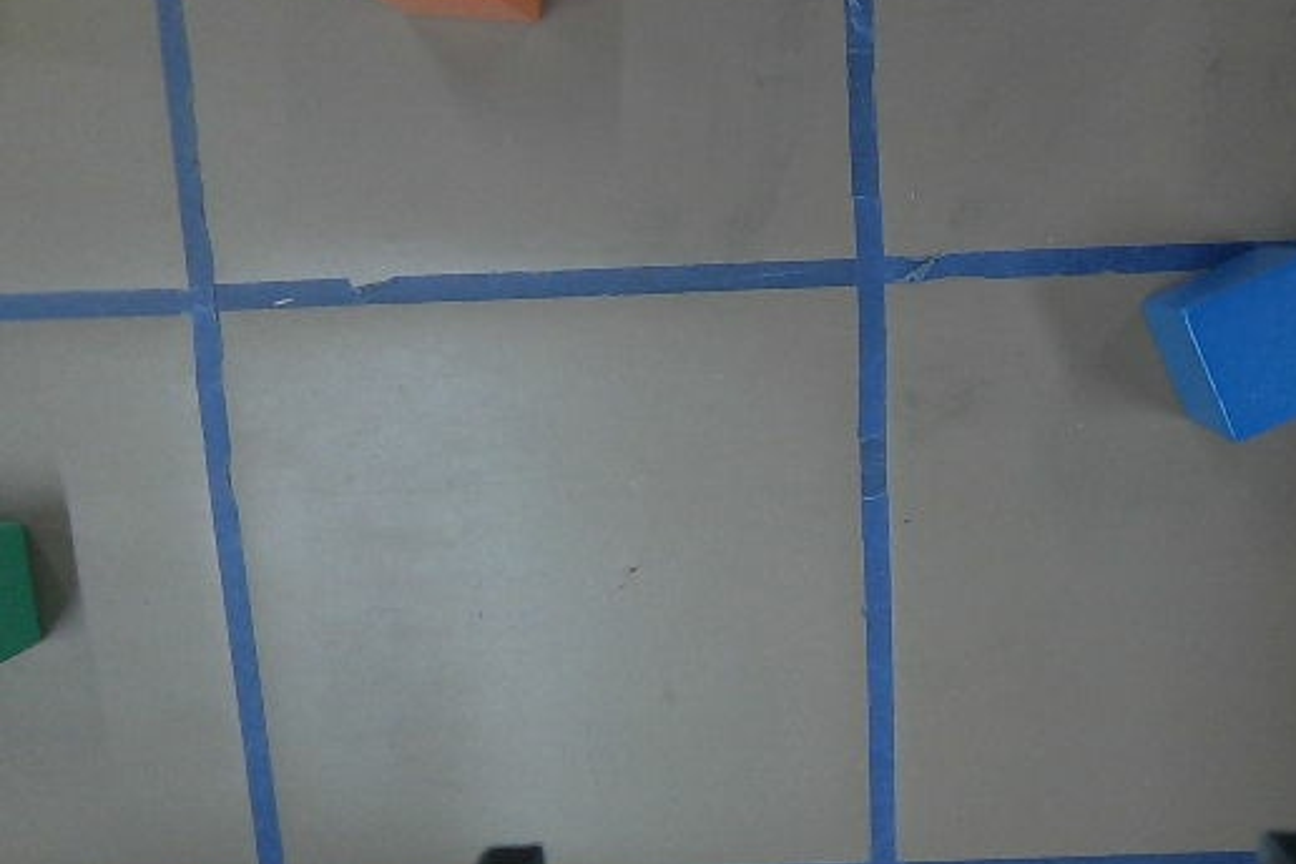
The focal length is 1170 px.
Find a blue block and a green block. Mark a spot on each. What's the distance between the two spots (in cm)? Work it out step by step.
Blue block: at (1259, 345), depth ≈ 37.7 cm
Green block: at (18, 609), depth ≈ 43.7 cm
Offset across the image ≈ 45.2 cm
Depth offset = 43.7 - 37.7 = 6.0 cm
Distance = √(offset across the image² + depth offset²) = √(45.2² + 6.0²) = 45.6 cm
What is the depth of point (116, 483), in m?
0.442
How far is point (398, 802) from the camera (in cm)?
46.4
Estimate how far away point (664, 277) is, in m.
0.428
